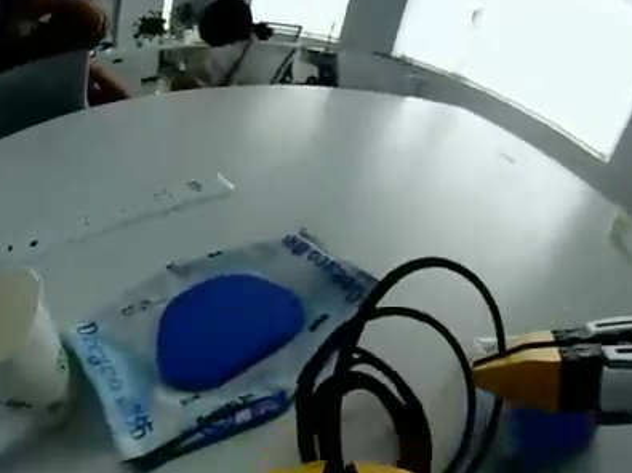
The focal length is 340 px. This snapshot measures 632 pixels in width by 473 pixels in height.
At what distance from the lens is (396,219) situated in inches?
14.37

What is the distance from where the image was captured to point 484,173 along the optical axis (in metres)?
0.543

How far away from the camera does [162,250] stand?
0.941 feet

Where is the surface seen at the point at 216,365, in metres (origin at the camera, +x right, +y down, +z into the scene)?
(-0.063, 0.077, 0.193)

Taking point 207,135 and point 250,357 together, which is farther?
point 207,135

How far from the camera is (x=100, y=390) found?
0.160 m

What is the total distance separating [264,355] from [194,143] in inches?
15.23

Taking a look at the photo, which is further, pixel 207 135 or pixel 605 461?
pixel 207 135

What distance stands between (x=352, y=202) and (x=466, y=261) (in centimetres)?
14.1

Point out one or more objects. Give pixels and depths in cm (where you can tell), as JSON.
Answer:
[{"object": "white worktop", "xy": [388, 170], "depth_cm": 47.1}, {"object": "looped black cable", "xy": [396, 361]}, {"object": "white power strip", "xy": [124, 205], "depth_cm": 34.1}, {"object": "paper cup", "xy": [0, 337]}]

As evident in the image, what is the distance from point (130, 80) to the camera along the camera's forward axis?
221.7 cm

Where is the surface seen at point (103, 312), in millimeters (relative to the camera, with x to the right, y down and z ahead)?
(-168, 50, 222)

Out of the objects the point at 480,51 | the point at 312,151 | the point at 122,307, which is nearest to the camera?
the point at 122,307

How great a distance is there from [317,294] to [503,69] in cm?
234.4

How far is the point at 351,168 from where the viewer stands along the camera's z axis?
0.457m

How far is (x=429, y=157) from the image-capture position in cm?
54.4

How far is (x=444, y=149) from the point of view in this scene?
59.7 centimetres

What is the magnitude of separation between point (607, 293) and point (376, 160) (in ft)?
1.261
